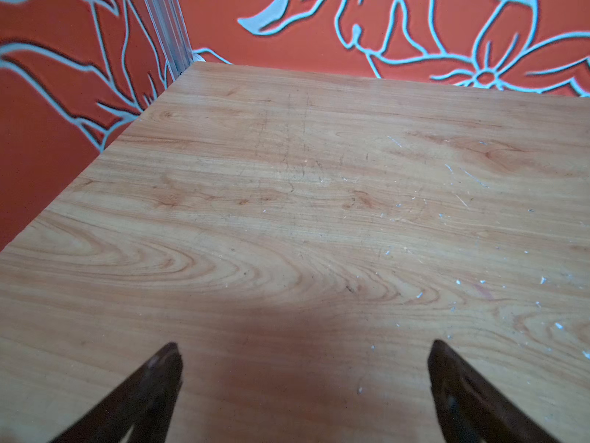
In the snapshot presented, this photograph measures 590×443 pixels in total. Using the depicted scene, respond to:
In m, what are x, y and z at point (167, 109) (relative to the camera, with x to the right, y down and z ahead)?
(-0.170, -0.140, 0.332)

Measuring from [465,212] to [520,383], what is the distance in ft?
0.414

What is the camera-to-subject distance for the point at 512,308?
0.174 metres

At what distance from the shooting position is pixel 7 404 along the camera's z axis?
15.0cm

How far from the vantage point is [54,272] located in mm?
197

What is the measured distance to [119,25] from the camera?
0.330m

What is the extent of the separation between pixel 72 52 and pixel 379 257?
388mm

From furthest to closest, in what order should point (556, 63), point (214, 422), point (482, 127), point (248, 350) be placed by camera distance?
point (556, 63), point (482, 127), point (248, 350), point (214, 422)

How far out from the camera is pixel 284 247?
8.12 inches

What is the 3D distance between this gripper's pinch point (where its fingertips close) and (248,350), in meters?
0.079

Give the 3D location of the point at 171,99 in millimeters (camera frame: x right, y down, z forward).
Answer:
(-173, -161, 348)

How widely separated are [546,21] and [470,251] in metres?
0.353

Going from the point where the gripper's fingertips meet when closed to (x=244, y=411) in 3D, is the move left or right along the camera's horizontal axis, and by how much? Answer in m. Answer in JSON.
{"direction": "left", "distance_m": 0.030}

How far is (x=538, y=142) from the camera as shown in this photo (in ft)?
0.923

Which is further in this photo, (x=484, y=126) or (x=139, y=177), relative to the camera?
(x=484, y=126)

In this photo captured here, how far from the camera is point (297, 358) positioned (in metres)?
0.159

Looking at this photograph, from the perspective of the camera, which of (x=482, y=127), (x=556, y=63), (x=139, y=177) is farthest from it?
(x=556, y=63)

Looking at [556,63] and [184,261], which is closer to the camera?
[184,261]

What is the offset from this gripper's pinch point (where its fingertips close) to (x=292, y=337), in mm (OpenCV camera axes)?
(-2, 23, 71)

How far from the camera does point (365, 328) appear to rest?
16.9 centimetres

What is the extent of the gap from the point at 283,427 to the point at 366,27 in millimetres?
451

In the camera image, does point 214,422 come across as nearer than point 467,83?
Yes

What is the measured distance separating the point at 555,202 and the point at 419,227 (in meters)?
0.140

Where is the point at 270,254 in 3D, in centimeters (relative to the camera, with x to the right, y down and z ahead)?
(-2.0, 2.5, 20.3)

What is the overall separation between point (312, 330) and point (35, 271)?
0.217 m

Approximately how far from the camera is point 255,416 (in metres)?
0.143

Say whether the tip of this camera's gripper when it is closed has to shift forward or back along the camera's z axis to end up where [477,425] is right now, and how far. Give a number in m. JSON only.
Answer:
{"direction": "back", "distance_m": 0.026}
